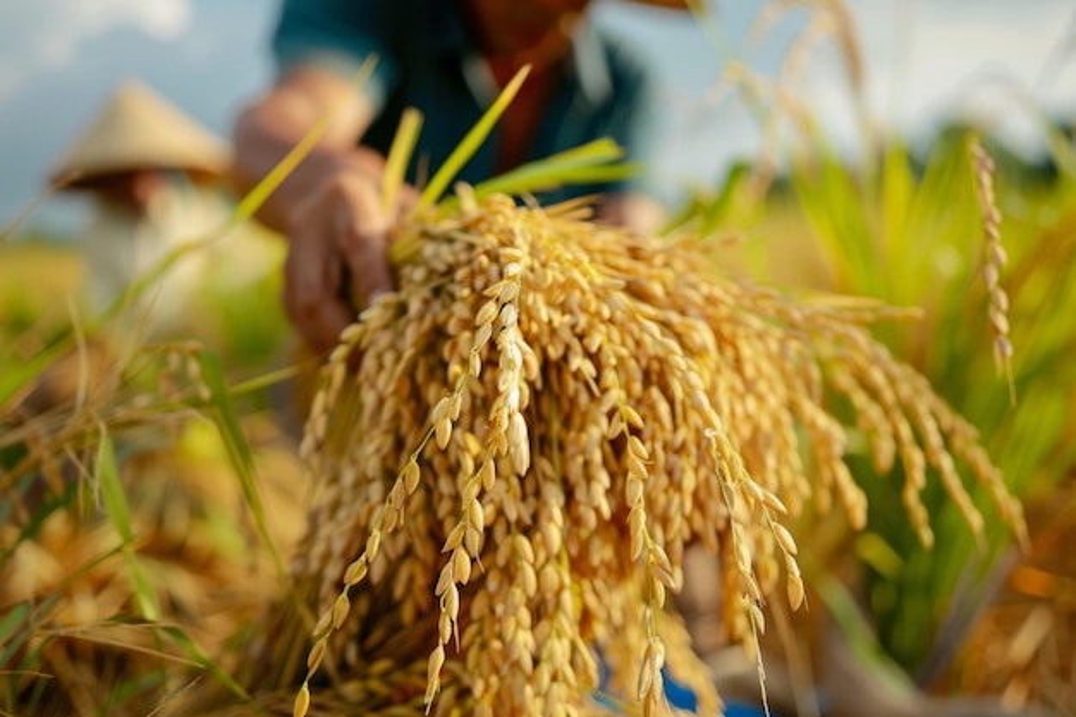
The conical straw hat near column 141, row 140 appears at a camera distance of 3.72 m.
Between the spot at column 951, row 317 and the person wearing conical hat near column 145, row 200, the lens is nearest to the spot at column 951, row 317.
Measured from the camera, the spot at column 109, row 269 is 3.84 m away.
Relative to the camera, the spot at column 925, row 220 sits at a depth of 2.07 m.
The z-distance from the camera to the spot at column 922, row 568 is 2.00 m.
